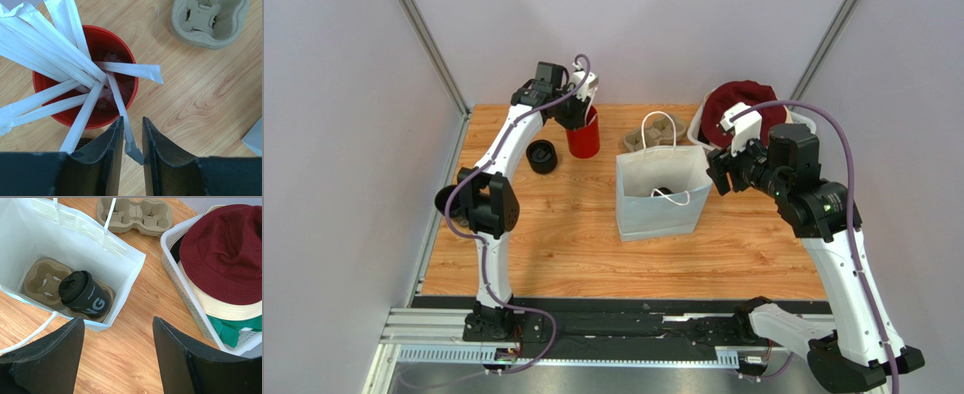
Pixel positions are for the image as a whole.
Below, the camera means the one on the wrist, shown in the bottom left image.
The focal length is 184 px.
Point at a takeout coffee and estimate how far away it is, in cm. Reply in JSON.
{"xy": [82, 293], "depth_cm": 36.7}
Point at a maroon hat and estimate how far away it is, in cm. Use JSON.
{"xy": [238, 249], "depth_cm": 35.3}
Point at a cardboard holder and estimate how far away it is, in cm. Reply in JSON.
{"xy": [42, 280], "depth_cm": 47.6}
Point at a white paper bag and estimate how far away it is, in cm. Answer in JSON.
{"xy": [8, 232], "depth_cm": 29.1}
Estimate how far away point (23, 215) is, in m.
0.291
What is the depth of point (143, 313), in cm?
51.4
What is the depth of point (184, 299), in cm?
51.2
